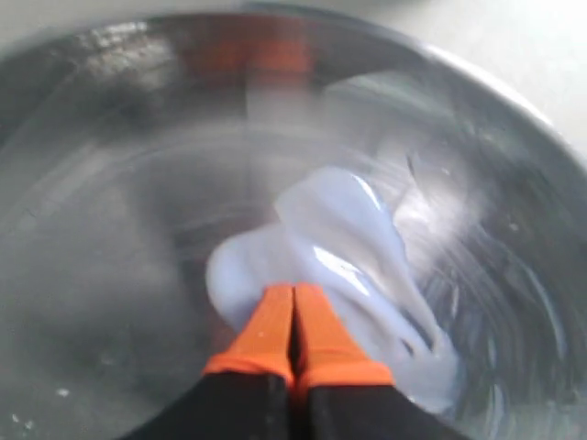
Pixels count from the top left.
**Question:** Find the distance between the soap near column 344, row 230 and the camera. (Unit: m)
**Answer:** 0.124 m from the camera.

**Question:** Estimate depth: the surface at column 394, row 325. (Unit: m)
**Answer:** 0.126 m.

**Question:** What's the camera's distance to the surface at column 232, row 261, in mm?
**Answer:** Its depth is about 120 mm.

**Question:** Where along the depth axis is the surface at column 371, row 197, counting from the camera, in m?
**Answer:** Around 0.125 m.

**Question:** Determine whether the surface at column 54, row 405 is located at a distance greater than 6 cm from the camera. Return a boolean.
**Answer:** True

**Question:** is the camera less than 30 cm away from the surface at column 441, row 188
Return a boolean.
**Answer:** True

